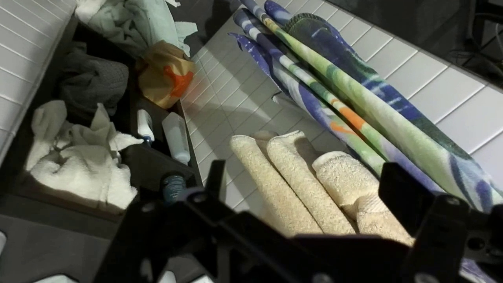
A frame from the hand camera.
Picture-wise, does getting the pale green cloth at [135, 22] to the brown paper bag at [165, 68] require moving it down or up?
(A) up
(B) down
=> (B) down
I'm curious, is the brown paper bag at [165, 68] narrower than 0.3 meters?
(A) No
(B) Yes
=> (B) Yes
If the robot picked up the beige towel at [350, 183], would it need to carry it left or right to reach the brown paper bag at [165, 68]?
(A) left
(B) right
=> (A) left
The beige towel at [350, 183] is the destination. Which way should the pale green cloth at [135, 22] be pushed: left or right?
(A) right
(B) left
=> (A) right
To be placed on the beige towel at [350, 183], does the pale green cloth at [135, 22] have to go down or up in the frame?
(A) up
(B) down
=> (B) down
Quick one: is the beige towel at [350, 183] farther from the lens than the pale green cloth at [135, 22], or closer?
(A) farther
(B) closer
=> (B) closer
Versus the brown paper bag at [165, 68], is the beige towel at [350, 183] closer or farther in camera depth?
(A) closer
(B) farther
=> (A) closer
